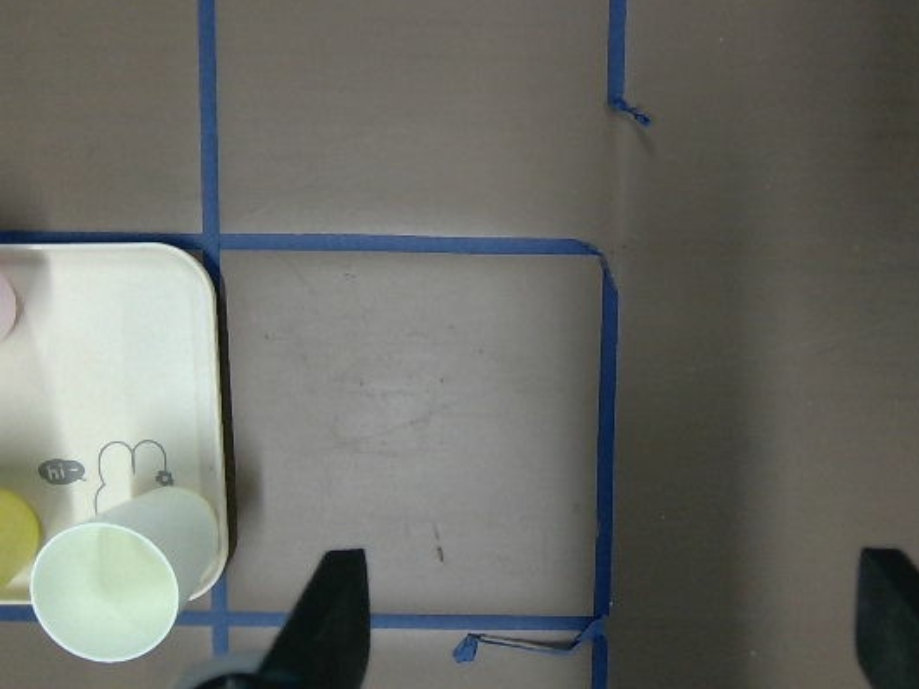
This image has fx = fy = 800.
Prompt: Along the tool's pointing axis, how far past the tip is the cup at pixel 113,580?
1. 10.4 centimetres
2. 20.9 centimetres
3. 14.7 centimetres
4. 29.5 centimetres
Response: 4. 29.5 centimetres

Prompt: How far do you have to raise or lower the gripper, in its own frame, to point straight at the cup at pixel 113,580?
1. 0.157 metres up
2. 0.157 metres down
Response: 2. 0.157 metres down

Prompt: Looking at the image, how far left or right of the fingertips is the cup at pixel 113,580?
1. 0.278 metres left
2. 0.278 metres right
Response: 1. 0.278 metres left

